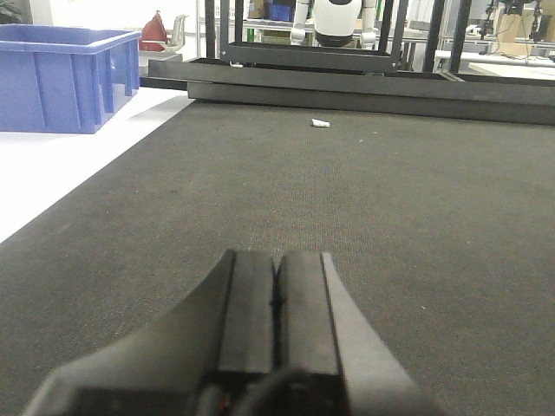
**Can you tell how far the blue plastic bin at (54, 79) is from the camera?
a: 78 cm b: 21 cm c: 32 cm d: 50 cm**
a

